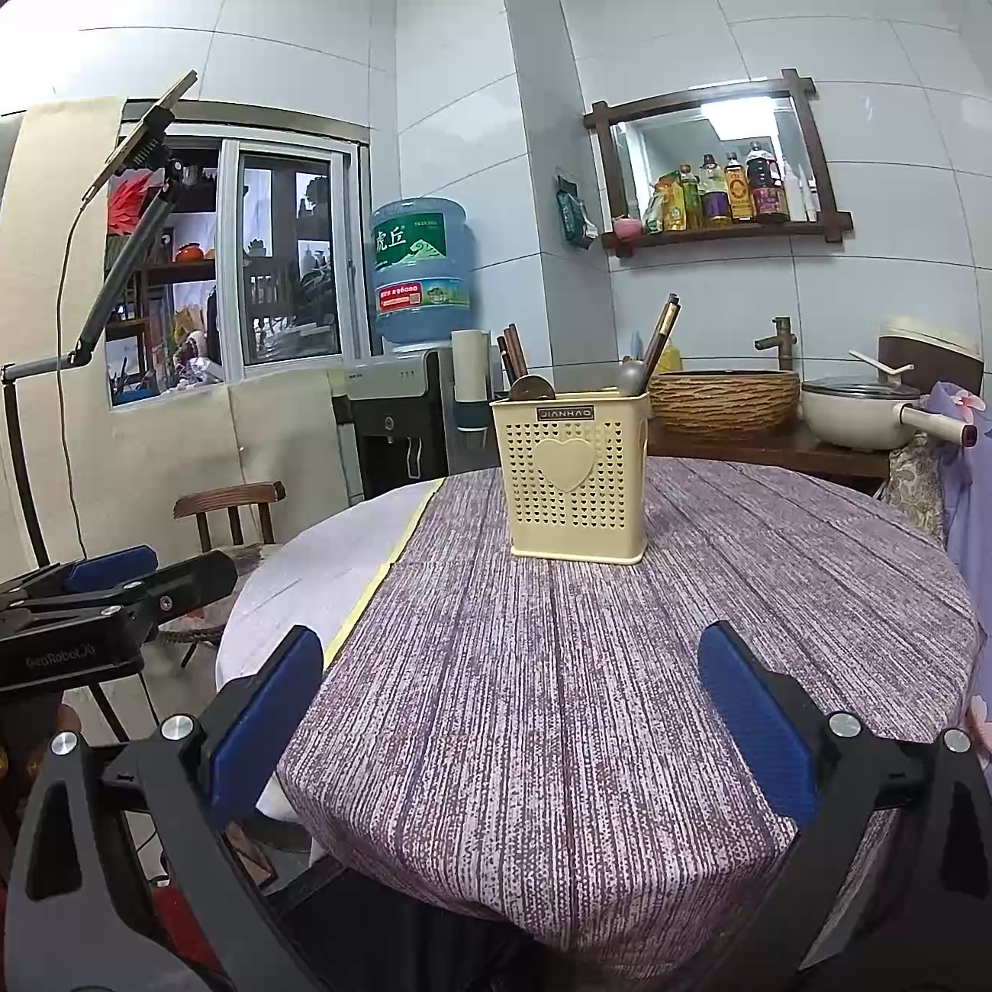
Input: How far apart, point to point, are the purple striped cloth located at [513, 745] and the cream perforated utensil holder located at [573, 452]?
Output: Approximately 261mm
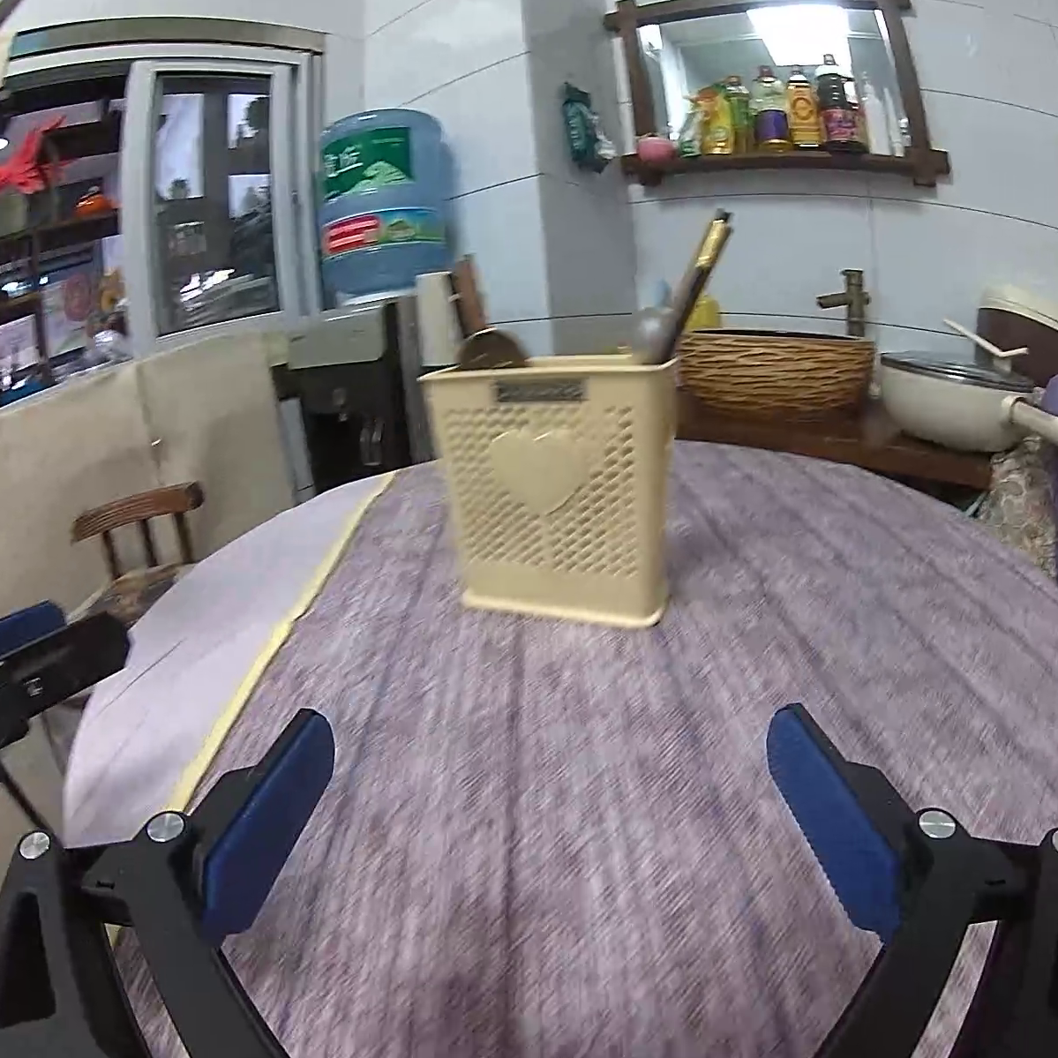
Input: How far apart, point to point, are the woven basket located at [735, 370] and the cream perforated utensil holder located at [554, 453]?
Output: Approximately 636mm
